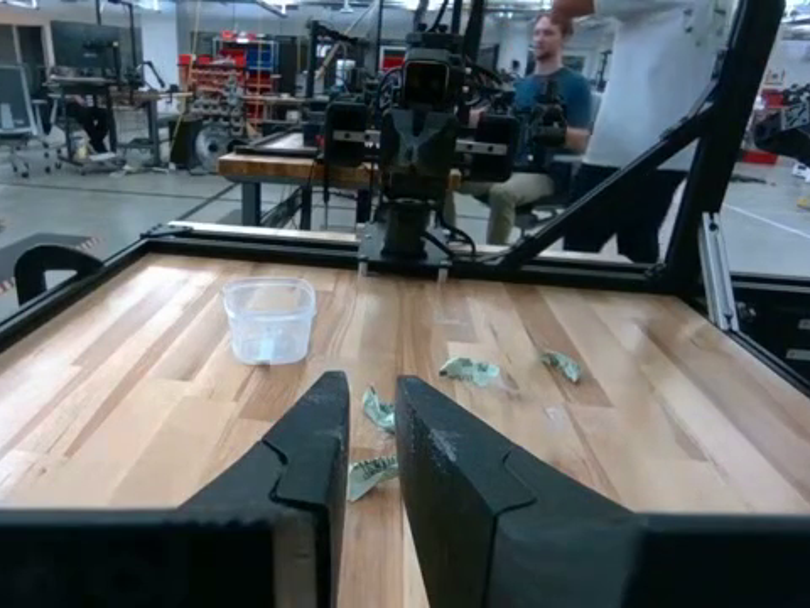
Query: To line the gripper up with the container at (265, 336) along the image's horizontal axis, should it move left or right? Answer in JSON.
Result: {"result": "left"}
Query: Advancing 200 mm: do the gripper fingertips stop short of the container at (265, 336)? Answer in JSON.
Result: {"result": true}
